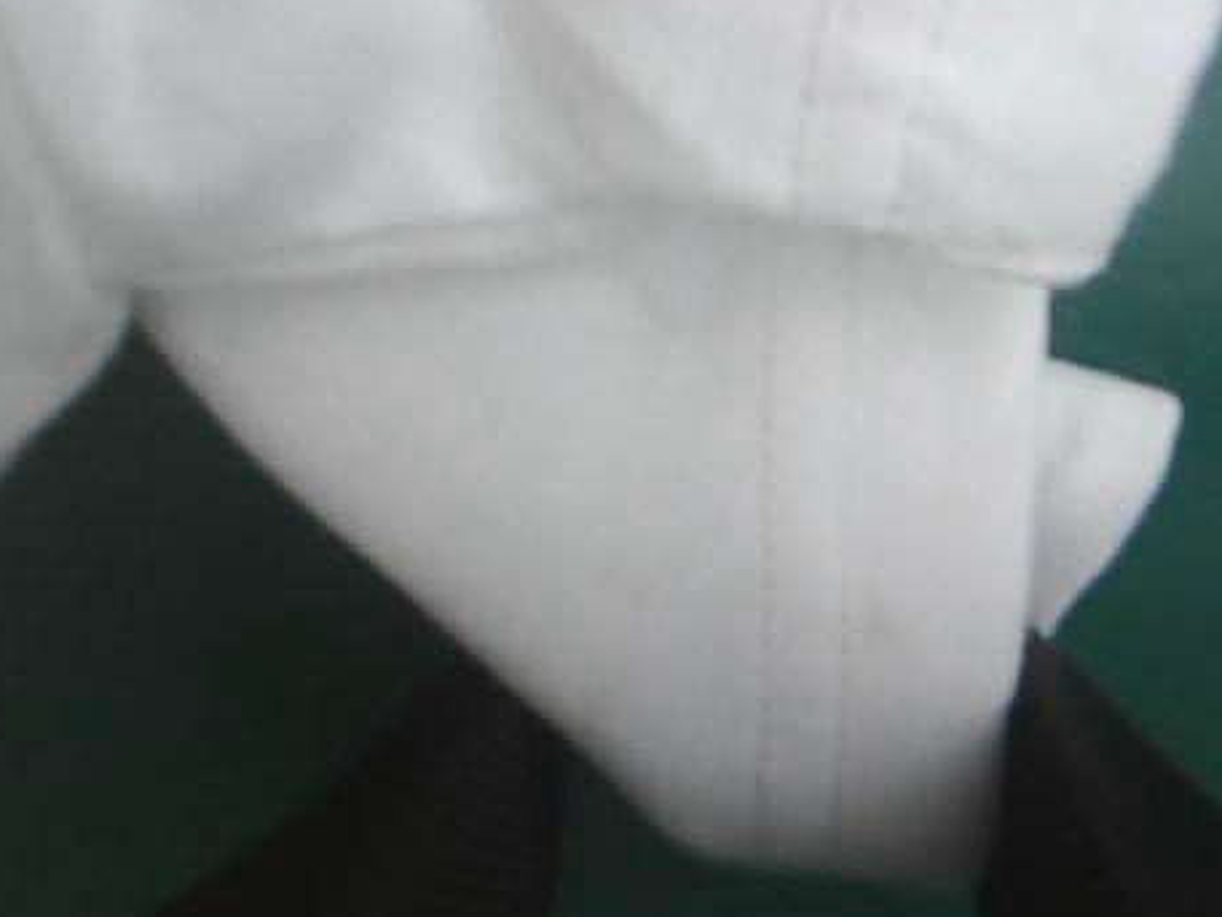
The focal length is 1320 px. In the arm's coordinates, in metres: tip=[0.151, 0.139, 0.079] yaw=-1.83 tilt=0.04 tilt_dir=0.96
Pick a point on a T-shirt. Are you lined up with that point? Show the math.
T-shirt: pixel (757, 551)
Going straight down, the gripper lands at: (767, 726)
Error right in the image: about -0.001 m
Error up in the image: about 0.027 m
Image right, in the arm's axes = (cos(yaw), sin(yaw)) = (cos(-1.83), sin(-1.83)) = (-0.256, -0.967)
Image up, in the arm's axes = (-sin(yaw), cos(yaw)) = (0.967, -0.256)
Move = error right * image right + error up * image up = -0.001 * (-0.256, -0.967) + 0.027 * (0.967, -0.256) = (0.026, -0.006) m
Target = tip + move = (0.151, 0.139) + (0.026, -0.006) = (0.177, 0.133) m
Length of the move = sqrt(0.026^2 + (-0.006)^2) = 0.027 m
Lined up (within 0.02 m)? 0.027 >= 0.02, so no
